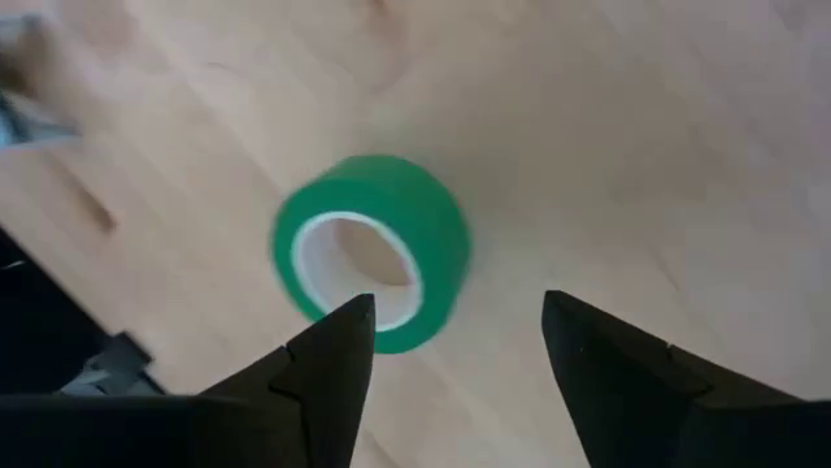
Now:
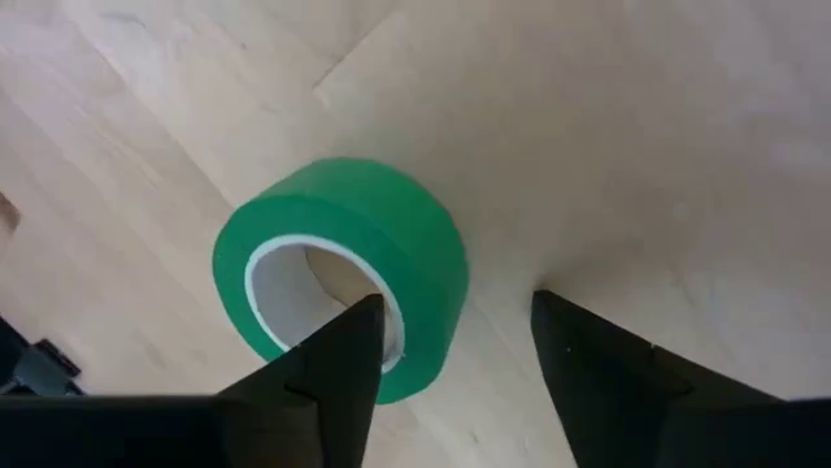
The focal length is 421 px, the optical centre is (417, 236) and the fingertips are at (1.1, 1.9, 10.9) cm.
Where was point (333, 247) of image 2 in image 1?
[366, 221]
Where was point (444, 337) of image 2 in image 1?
[451, 294]
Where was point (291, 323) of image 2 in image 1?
[337, 287]
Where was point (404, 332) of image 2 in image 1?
[422, 291]
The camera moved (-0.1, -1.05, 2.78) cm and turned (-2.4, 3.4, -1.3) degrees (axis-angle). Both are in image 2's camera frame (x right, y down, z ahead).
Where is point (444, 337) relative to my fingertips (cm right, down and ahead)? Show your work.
Same point in image 1: (451, 294)
Lens distortion: small
Corrected for the turn = (451, 294) rotated by (2.4, -3.4, 1.3) degrees = (425, 276)
Parallax in y = 276 - 337 = -61 px
Pixels from centre = 276 - 236 = 40 px
Depth = (focal length * move down - pixels from centre * move ahead) / parallax = (421 * (-1.05) - 40 * 2.78) / (-61) = (-442.05 - 111.2) / (-61) = -553.25 / (-61) = 9.1 cm
Right of the camera = (x - centre x) * depth / focal length = (444 - 417) * 9.1 / 421 = 0.6 cm
Down from the camera = (y - centre y) * depth / focal length = (337 - 236) * 9.1 / 421 = 2.2 cm
Offset = (right, down, depth) - fingertips = (0.6, 2.2, 9.1) - (1.1, 1.9, 10.9) = (-0.5, 0.3, -1.8) cm
Would closing now pinch that exact spot? yes
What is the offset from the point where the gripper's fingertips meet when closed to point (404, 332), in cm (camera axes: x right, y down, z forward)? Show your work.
Same point in image 1: (422, 291)
Lens distortion: small
Corrected for the turn = (422, 291) rotated by (2.4, -3.4, 1.3) degrees = (396, 273)
Parallax in y = 273 - 332 = -59 px
Pixels from centre = 273 - 236 = 37 px
Depth = (focal length * move down - pixels from centre * move ahead) / parallax = (421 * (-1.05) - 37 * 2.78) / (-59) = (-442.05 - 102.86) / (-59) = -544.91 / (-59) = 9.2 cm
Right of the camera = (x - centre x) * depth / focal length = (404 - 417) * 9.2 / 421 = -0.3 cm
Down from the camera = (y - centre y) * depth / focal length = (332 - 236) * 9.2 / 421 = 2.1 cm
Offset = (right, down, depth) - fingertips = (-0.3, 2.1, 9.2) - (1.1, 1.9, 10.9) = (-1.4, 0.2, -1.7) cm
Would closing now pinch that exact spot? yes
